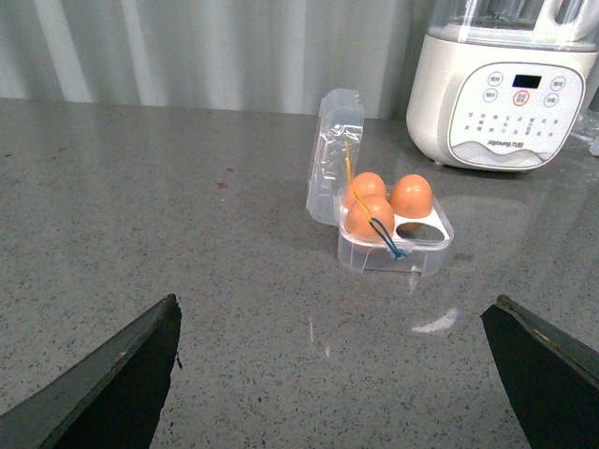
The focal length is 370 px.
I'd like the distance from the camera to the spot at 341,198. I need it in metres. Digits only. 0.325
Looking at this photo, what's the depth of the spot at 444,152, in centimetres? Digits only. 51.8
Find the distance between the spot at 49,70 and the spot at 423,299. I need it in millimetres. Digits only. 814
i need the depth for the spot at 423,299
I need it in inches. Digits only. 12.1
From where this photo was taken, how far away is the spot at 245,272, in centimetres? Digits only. 32.4
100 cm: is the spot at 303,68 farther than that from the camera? no
